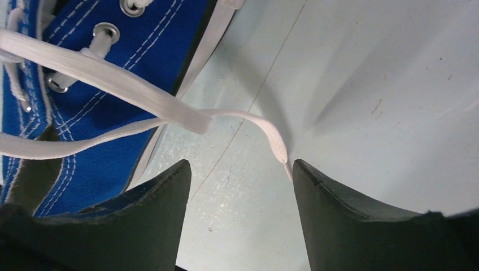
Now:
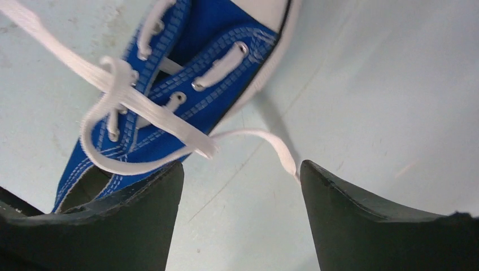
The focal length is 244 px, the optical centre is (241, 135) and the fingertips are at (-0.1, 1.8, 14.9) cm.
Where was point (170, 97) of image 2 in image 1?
[94, 33]
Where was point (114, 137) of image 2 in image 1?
[27, 105]
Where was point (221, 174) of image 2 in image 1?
[215, 138]
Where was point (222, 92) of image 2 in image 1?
[174, 14]
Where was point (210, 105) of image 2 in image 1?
[163, 40]
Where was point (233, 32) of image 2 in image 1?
out of view
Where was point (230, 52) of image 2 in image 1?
out of view
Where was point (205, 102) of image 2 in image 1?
[153, 35]
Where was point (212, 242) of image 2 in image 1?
[222, 219]
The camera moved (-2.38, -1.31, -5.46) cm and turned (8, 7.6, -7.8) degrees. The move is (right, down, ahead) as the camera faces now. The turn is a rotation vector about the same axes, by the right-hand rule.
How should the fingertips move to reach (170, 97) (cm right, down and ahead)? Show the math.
In image 1: (94, 33)
Lens distortion: small
Corrected for the turn = (94, 33) rotated by (-8, -7.6, 7.8) degrees = (70, 43)
Parallax in x = 70 − 170 = -100 px
Pixels from centre = 70 − 241 = -171 px
Depth = (focal length × move right − pixels from centre × move ahead) ÷ parallax = (244 × (-2.38) − (-171) × (-5.46)) ÷ (-100) = (-580.72 − 933.66) ÷ (-100) = -1514.38 ÷ (-100) = 15.1 cm
Right of the camera = (x − centre x) × depth ÷ focal length = (170 − 241) × 15.1 ÷ 244 = -4.4 cm
Down from the camera = (y − centre y) × depth ÷ focal length = (97 − 135) × 15.1 ÷ 244 = -2.4 cm
From the fingertips = (right, down, depth) − fingertips = (-4.4, -2.4, 15.1) − (-0.1, 1.8, 14.9) = (-4.3, -4.2, 0.2) cm
Between the fingers? no
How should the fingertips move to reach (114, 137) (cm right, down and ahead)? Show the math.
In image 1: (27, 105)
Lens distortion: small
Corrected for the turn = (27, 105) rotated by (-8, -7.6, 7.8) degrees = (-29, 103)
Parallax in x = -29 − 114 = -143 px
Pixels from centre = -29 − 241 = -270 px
Depth = (focal length × move right − pixels from centre × move ahead) ÷ parallax = (244 × (-2.38) − (-270) × (-5.46)) ÷ (-143) = (-580.72 − 1474.2) ÷ (-143) = -2054.92 ÷ (-143) = 14.4 cm
Right of the camera = (x − centre x) × depth ÷ focal length = (114 − 241) × 14.4 ÷ 244 = -7.5 cm
Down from the camera = (y − centre y) × depth ÷ focal length = (137 − 135) × 14.4 ÷ 244 = 0.1 cm
From the fingertips = (right, down, depth) − fingertips = (-7.5, 0.1, 14.4) − (-0.1, 1.8, 14.9) = (-7.4, -1.7, -0.5) cm
Between the fingers? no
